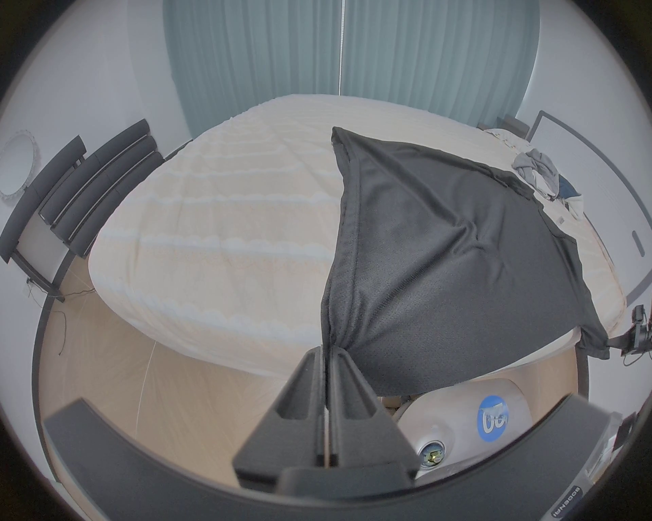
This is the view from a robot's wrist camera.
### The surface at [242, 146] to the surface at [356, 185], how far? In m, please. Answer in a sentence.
The distance separating the surface at [242, 146] and the surface at [356, 185] is roughly 0.296m.

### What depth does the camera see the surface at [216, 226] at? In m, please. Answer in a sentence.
From where the picture was taken, the surface at [216, 226] is about 0.184m away.

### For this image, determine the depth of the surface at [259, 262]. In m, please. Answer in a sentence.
Measured from the camera, the surface at [259, 262] is 0.161m away.

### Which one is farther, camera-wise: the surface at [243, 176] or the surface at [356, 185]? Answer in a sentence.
Of the pair the surface at [243, 176] and the surface at [356, 185], the one farther out is the surface at [243, 176].

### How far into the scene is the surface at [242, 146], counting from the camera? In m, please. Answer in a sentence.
The depth of the surface at [242, 146] is 0.325m.

